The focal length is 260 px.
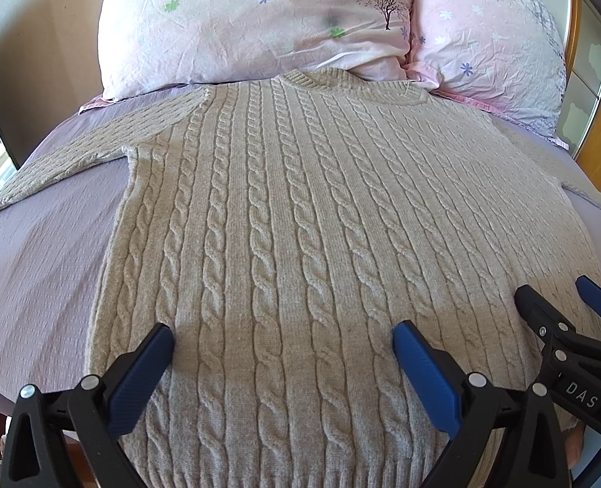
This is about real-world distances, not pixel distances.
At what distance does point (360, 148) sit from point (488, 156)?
0.534ft

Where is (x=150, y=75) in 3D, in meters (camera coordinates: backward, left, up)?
(-0.294, 0.224, 0.263)

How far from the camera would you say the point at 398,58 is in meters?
0.33

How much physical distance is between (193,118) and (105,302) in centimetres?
20.5

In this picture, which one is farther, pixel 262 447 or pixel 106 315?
pixel 106 315

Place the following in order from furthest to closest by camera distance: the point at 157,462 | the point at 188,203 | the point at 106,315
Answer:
the point at 188,203, the point at 106,315, the point at 157,462

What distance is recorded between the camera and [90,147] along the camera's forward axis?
0.22 meters

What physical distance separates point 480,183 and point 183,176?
9.74 inches

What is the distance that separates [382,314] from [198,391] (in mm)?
90

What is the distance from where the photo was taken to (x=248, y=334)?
10.9cm

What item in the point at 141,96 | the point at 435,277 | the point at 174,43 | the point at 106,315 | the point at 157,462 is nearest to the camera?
the point at 157,462

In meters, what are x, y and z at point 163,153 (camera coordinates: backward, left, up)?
(-0.187, 0.111, 0.076)

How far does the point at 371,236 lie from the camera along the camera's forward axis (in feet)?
0.48

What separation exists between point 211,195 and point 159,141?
10.3 cm

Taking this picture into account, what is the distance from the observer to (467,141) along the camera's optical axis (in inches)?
9.55

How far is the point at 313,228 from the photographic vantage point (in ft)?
0.48

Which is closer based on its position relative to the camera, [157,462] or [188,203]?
[157,462]

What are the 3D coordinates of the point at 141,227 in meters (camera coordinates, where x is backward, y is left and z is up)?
(-0.139, 0.097, 0.011)

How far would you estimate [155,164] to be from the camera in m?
0.18

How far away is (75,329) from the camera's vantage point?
101 mm

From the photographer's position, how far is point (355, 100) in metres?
0.27

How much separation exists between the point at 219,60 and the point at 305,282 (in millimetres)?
344

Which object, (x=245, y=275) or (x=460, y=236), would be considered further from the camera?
(x=460, y=236)
